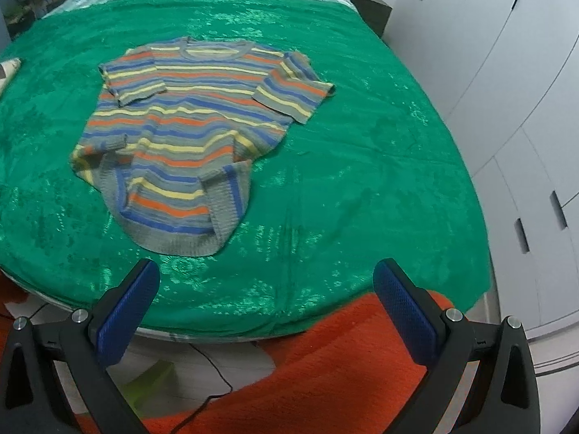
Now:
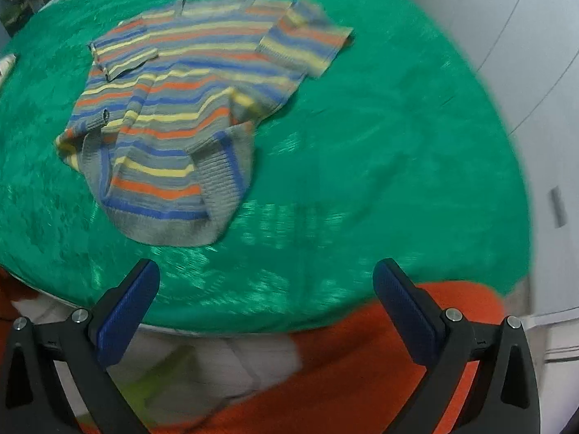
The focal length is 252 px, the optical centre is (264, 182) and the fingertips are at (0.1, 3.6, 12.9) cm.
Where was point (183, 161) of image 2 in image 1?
[192, 187]
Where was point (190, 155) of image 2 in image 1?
[201, 182]
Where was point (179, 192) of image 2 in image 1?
[187, 211]
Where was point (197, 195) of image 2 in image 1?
[204, 215]
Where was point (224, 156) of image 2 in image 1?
[228, 185]
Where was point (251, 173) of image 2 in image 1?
[247, 200]
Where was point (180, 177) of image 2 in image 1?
[189, 199]
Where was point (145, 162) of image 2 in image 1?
[159, 184]
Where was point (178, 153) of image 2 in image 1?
[187, 180]
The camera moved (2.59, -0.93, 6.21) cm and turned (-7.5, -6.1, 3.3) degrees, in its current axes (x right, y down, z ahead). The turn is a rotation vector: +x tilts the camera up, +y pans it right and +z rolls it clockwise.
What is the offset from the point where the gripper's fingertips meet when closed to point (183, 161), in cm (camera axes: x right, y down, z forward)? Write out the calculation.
Same point in image 1: (192, 187)
Lens distortion: small
Without the rotation = (192, 187) rotated by (7.5, 6.1, -3.3) degrees = (219, 157)
Disparity in x = 219 − 183 = 36 px
Pixels from centre = 219 − 264 = -45 px
Depth = (focal length × move right − pixels from centre × move ahead) / disparity = (252 × 2.59 − (-45) × 6.21) / 36 = (652.68 − (-279.45)) / 36 = 932.13 / 36 = 25.9 cm
Right of the camera ≈ -8.6 cm
Down from the camera ≈ -2.2 cm
Offset = (right, down, depth) − fingertips = (-8.6, -2.2, 25.9) − (0.1, 3.6, 12.9) = (-8.7, -5.8, 13.0) cm
Would closing now pinch that exact spot? no
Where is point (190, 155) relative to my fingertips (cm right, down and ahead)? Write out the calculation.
Same point in image 1: (201, 182)
Lens distortion: small
Without the rotation = (201, 182) rotated by (7.5, 6.1, -3.3) degrees = (228, 152)
Disparity in x = 228 − 190 = 38 px
Pixels from centre = 228 − 264 = -36 px
Depth = (focal length × move right − pixels from centre × move ahead) / disparity = (252 × 2.59 − (-36) × 6.21) / 38 = (652.68 − (-223.56)) / 38 = 876.24 / 38 = 23.1 cm
Right of the camera ≈ -6.9 cm
Down from the camera ≈ -2.6 cm
Offset = (right, down, depth) − fingertips = (-6.9, -2.6, 23.1) − (0.1, 3.6, 12.9) = (-7.0, -6.2, 10.2) cm
Would closing now pinch that exact spot? no
